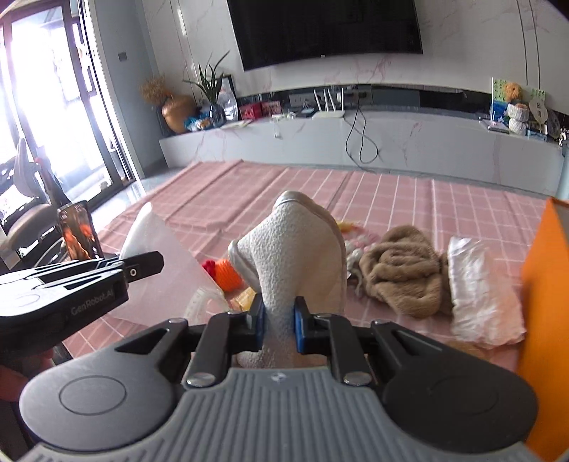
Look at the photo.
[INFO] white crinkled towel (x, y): [480, 291]
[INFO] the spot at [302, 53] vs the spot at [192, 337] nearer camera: spot at [192, 337]
